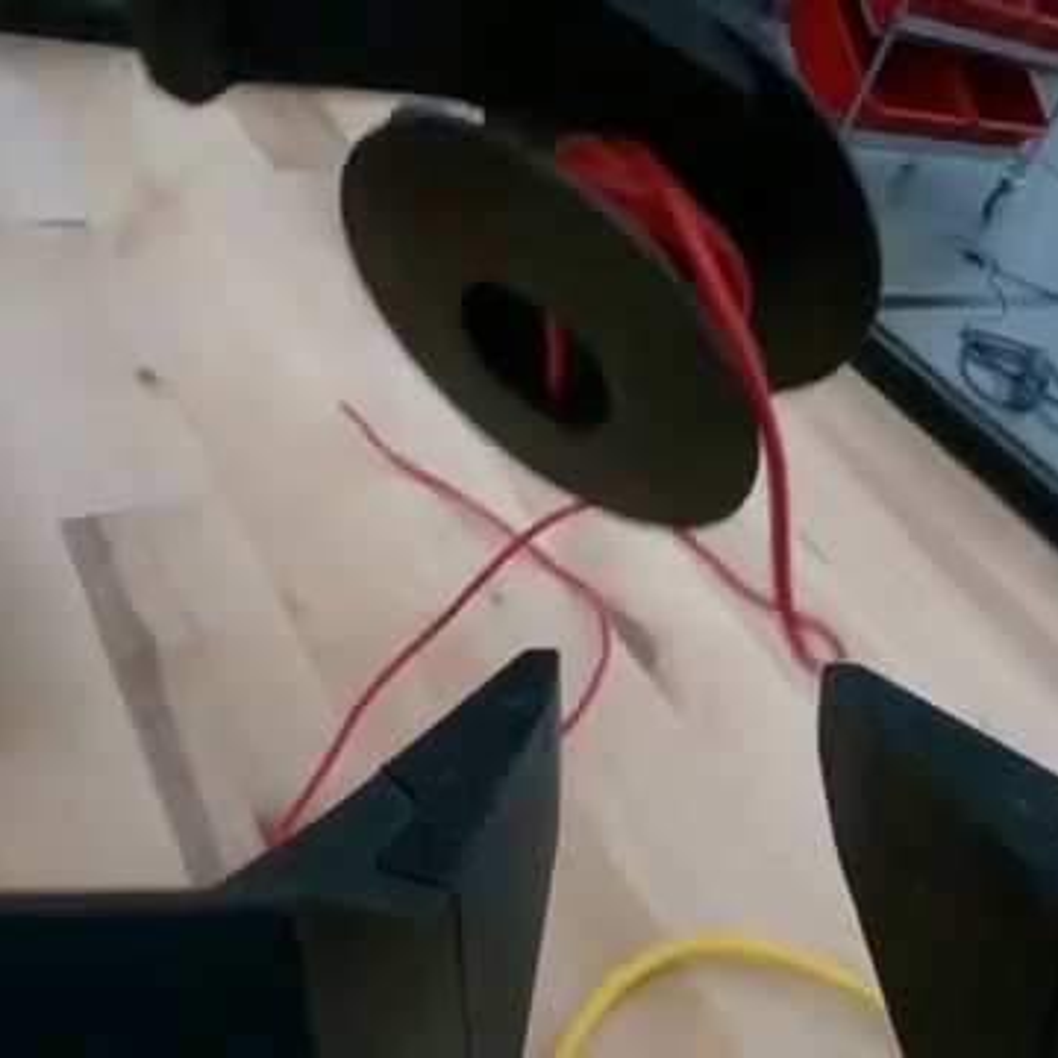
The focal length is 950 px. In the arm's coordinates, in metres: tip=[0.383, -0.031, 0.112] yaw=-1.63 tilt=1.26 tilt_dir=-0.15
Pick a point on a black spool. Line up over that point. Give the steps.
Black spool: pixel (580, 333)
Going straight down, the gripper lands: below the image
Error right in the image ≈ -0.021 m
Error up in the image ≈ 0.037 m
Image right, in the arm's axes = (cos(yaw), sin(yaw)) = (cos(-1.63), sin(-1.63)) = (-0.059, -0.998)
Image up, in the arm's axes = (-sin(yaw), cos(yaw)) = (0.998, -0.059)
Move = error right × image right + error up × image up = -0.021 × (-0.059, -0.998) + 0.037 × (0.998, -0.059) = (0.038, 0.019) m
Goal = tip + move = (0.383, -0.031) + (0.038, 0.019) = (0.421, -0.012) m
Distance to move = √(0.038² + 0.019²) = 0.042 m
Already lined up (within 0.02 m)? 0.042 ≥ 0.02, so no
